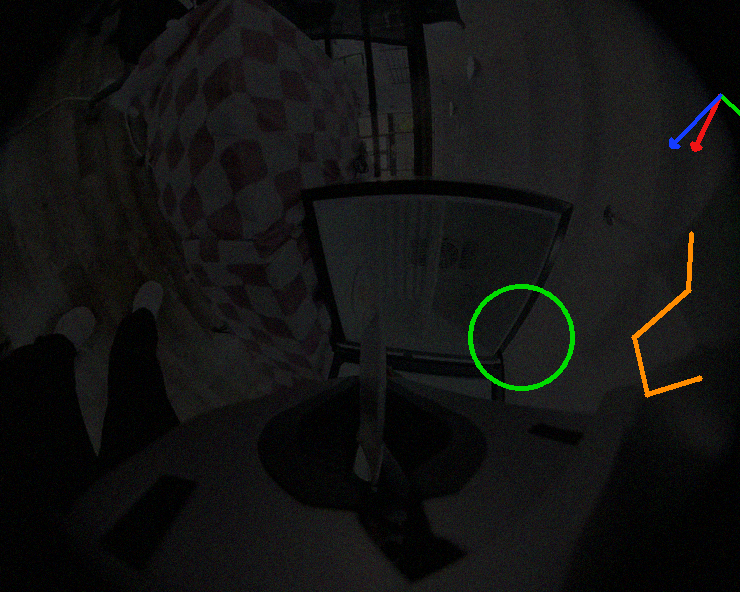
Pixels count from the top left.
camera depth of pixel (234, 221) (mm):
211
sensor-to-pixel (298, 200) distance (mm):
285
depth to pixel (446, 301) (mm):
555
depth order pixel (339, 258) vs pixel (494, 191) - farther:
pixel (339, 258)
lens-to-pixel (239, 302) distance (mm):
339
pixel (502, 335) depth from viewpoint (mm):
348
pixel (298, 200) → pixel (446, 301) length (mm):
512
